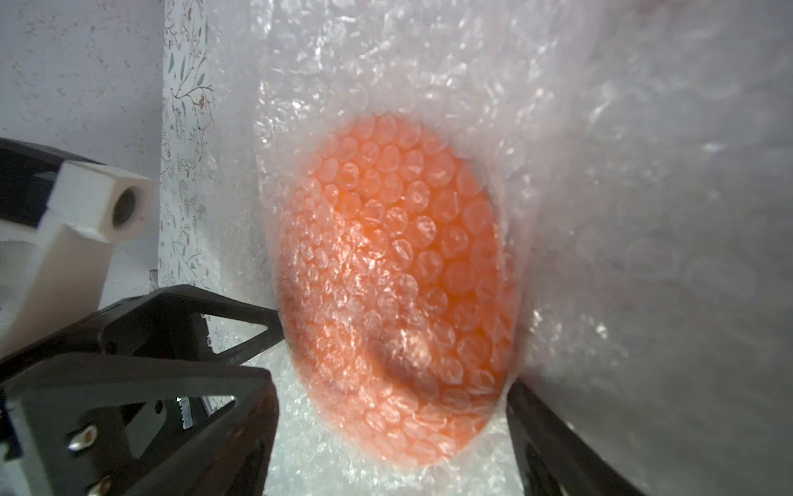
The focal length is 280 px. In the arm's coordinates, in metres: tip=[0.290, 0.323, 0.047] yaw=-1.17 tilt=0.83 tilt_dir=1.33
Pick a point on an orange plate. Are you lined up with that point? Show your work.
Orange plate: at (395, 286)
Where the gripper would land if it went straight down: (423, 383)
Offset right in the picture: about -0.011 m
Offset up in the picture: about 0.035 m
Picture right, in the arm's axes = (cos(yaw), sin(yaw)) = (cos(-1.17), sin(-1.17)) = (0.390, -0.921)
Picture up, in the arm's axes = (-sin(yaw), cos(yaw)) = (0.921, 0.390)
Move = offset right * picture right + offset up * picture up = -0.011 * (0.390, -0.921) + 0.035 * (0.921, 0.390) = (0.028, 0.024) m
New position = tip + move = (0.290, 0.323) + (0.028, 0.024) = (0.318, 0.347) m
Length of the move = sqrt(0.028^2 + 0.024^2) = 0.037 m
Lined up (within 0.02 m)? 0.037 >= 0.02, so no
